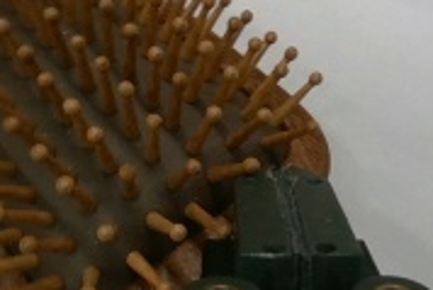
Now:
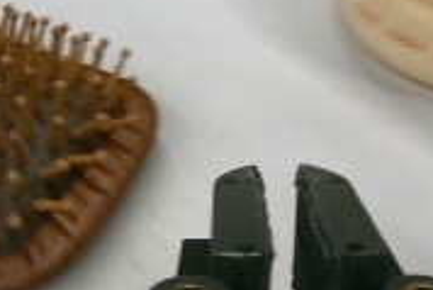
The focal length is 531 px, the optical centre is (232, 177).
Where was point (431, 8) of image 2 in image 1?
out of view
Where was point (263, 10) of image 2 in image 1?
out of view
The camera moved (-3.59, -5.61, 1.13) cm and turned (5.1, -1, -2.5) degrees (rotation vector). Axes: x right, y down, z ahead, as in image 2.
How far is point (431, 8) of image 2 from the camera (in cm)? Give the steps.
Same point in image 1: out of view, so can't triangulate
Estimated depth ≈ 17.4 cm
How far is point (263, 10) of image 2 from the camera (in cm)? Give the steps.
Same point in image 1: out of view, so can't triangulate
Estimated depth ≈ 22.5 cm
